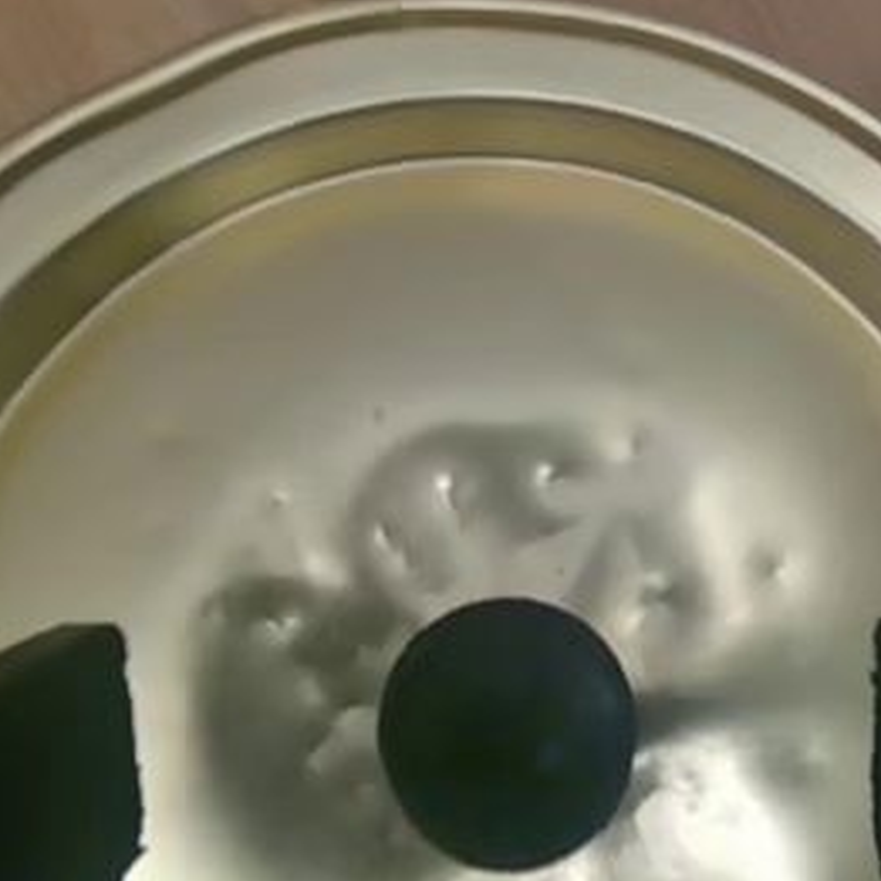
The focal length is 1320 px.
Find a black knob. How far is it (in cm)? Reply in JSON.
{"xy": [508, 727], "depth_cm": 12.3}
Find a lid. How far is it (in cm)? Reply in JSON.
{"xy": [454, 352], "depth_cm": 15.5}
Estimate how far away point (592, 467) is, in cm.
15.4
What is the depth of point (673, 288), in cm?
16.2
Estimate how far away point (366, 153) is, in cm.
15.8
